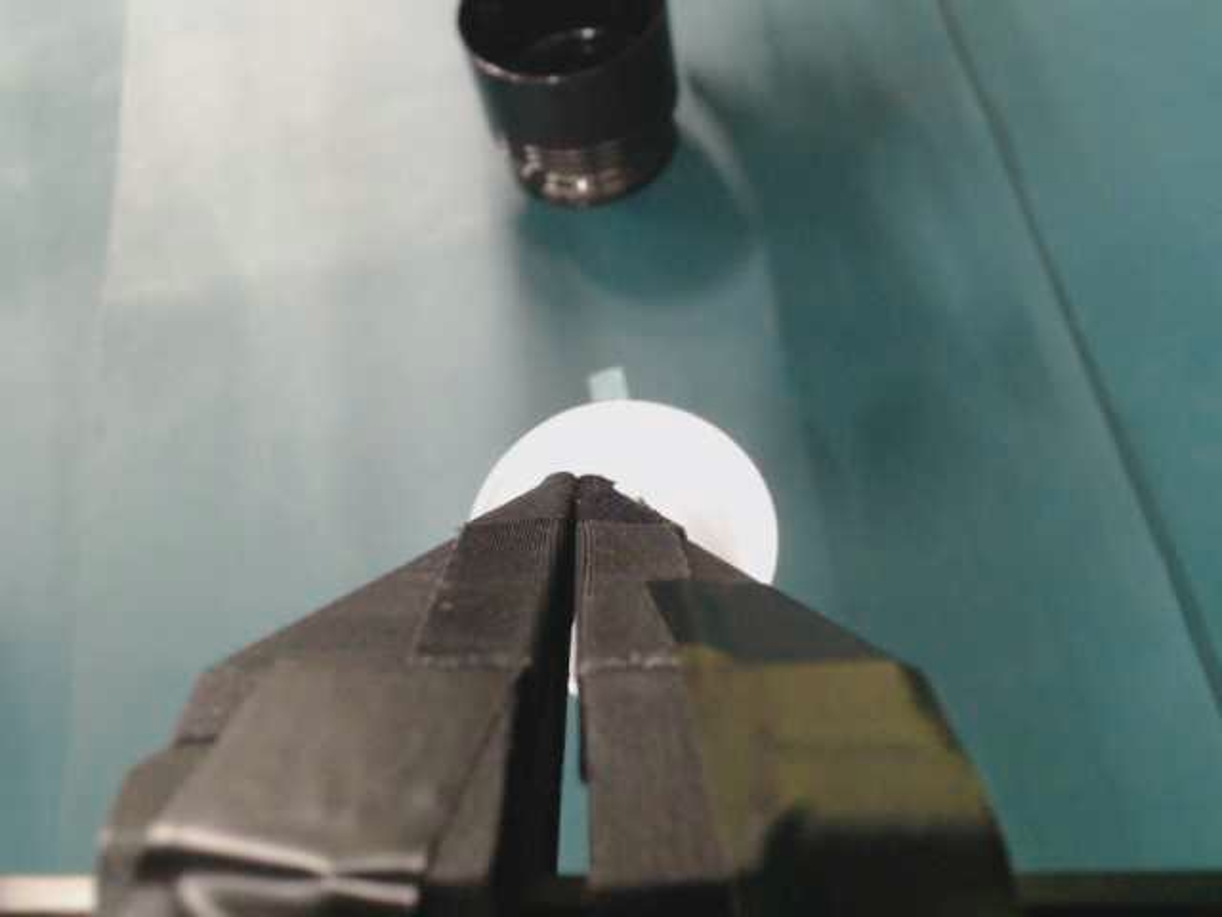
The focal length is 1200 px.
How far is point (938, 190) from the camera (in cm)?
42.5
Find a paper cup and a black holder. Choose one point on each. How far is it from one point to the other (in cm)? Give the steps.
Paper cup: pixel (716, 507), depth ~ 31.4 cm
Black holder: pixel (569, 86), depth ~ 38.5 cm
Offset across the image ~ 14.3 cm
Depth offset = 38.5 - 31.4 = 7.1 cm
Straight-line distance = sqrt(offset across the image**2 + depth offset**2) = sqrt(14.3**2 + 7.1**2) = 16.0 cm
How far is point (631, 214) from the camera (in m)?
0.439
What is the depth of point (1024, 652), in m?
0.342
